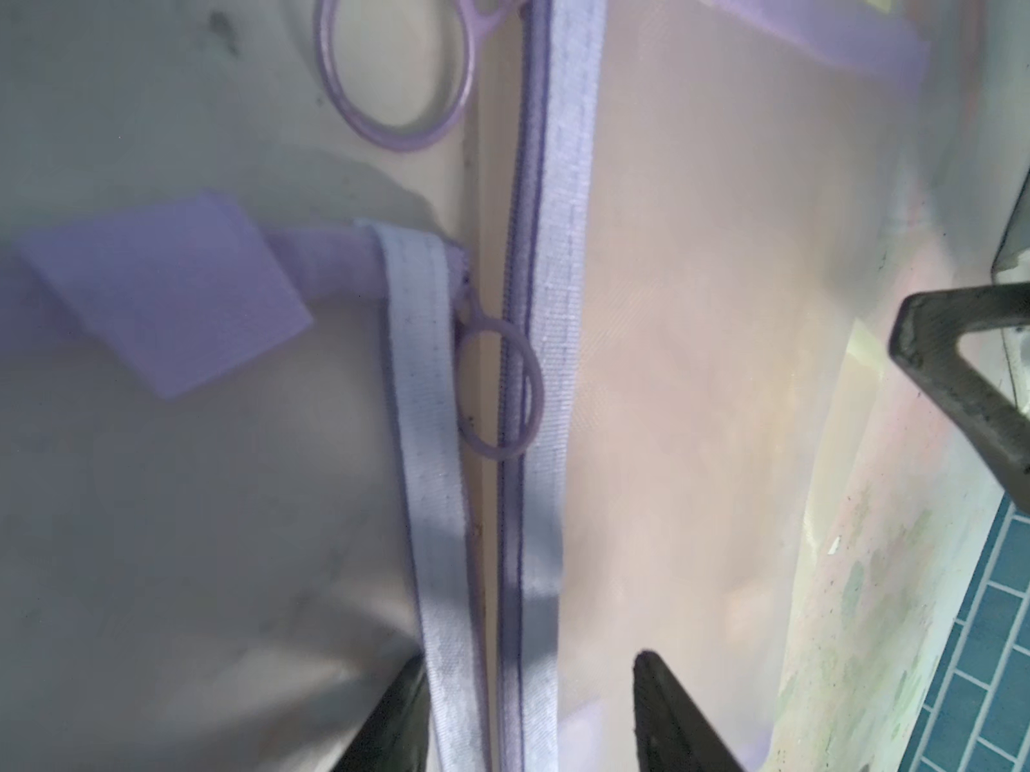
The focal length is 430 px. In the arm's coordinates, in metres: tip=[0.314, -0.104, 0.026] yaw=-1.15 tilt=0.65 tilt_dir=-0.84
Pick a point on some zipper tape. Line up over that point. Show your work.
Zipper tape: at (550, 401)
Going straight down, the gripper lands at: (524, 648)
Offset right in the picture ≈ 0.007 m
Offset up in the picture ≈ 0.053 m
Picture right, in the arm's axes = (cos(yaw), sin(yaw)) = (cos(-1.15), sin(-1.15)) = (0.408, -0.913)
Picture up, in the arm's axes = (-sin(yaw), cos(yaw)) = (0.913, 0.408)
Move = offset right · picture right + offset up · picture up = 0.007 · (0.408, -0.913) + 0.053 · (0.913, 0.408) = (0.051, 0.015) m
New position = tip + move = (0.314, -0.104) + (0.051, 0.015) = (0.365, -0.089) m
Distance to move = √(0.051² + 0.015²) = 0.053 m
Already lined up (within 0.02 m)? 0.053 ≥ 0.02, so no
